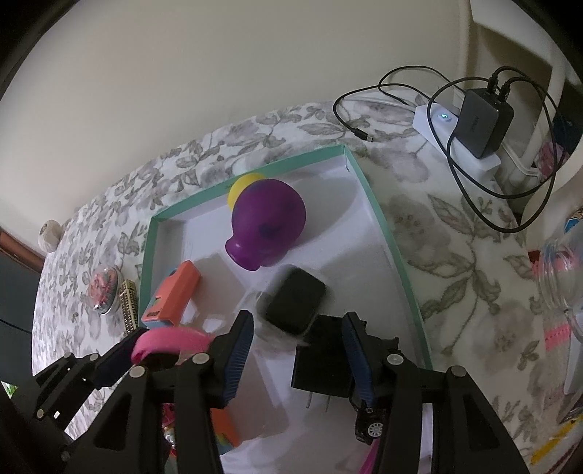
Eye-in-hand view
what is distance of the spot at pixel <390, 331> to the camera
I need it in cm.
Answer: 14.5 cm.
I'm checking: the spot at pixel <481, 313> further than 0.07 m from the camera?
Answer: Yes.
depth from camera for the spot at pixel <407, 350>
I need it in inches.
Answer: 5.3 in.
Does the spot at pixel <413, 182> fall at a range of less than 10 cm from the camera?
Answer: No.
